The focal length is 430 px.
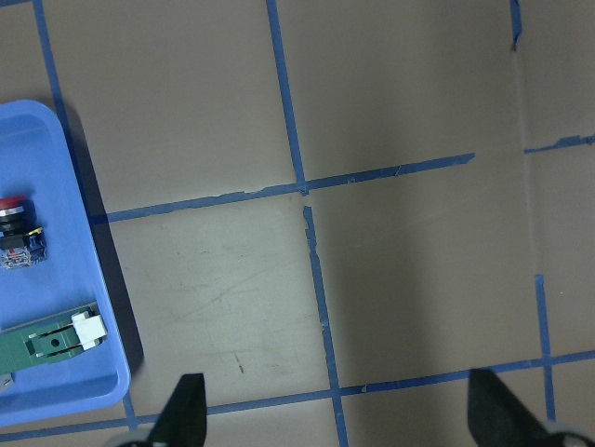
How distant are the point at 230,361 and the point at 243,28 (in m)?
0.36

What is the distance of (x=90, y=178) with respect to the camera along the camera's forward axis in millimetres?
469

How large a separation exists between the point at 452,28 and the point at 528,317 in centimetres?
32.2

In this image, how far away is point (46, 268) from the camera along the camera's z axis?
484 millimetres

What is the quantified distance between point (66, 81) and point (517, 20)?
473 millimetres

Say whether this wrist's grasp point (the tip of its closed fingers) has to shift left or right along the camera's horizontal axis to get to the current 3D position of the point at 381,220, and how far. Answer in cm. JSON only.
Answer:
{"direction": "right", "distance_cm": 7.6}

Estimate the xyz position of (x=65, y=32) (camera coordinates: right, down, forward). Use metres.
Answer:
(-0.245, -0.201, 0.449)

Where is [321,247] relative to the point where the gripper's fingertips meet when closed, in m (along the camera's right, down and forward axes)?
(0.011, -0.033, 0.314)

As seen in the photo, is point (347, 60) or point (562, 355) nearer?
point (347, 60)

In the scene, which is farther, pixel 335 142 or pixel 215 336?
pixel 215 336

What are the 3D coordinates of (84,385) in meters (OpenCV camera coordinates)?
(-0.248, 0.184, 0.495)

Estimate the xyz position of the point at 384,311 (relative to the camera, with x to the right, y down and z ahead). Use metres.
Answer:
(0.094, 0.096, 0.483)

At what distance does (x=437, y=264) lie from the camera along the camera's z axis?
0.47 m

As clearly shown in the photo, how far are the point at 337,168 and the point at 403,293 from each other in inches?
6.19

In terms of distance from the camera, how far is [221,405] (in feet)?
1.64

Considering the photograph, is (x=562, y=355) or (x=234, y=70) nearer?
(x=234, y=70)

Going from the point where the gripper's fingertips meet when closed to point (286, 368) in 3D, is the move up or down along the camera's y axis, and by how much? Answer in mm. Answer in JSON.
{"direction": "down", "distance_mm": 106}

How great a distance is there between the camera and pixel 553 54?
0.44 metres

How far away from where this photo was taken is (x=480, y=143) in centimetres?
45.6

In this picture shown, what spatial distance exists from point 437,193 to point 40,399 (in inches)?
19.74

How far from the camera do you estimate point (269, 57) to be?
44.9 cm

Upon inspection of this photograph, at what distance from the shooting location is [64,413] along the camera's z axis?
18.81 inches

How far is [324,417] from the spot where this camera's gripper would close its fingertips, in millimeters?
379

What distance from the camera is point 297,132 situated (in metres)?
0.46

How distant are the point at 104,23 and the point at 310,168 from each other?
261mm
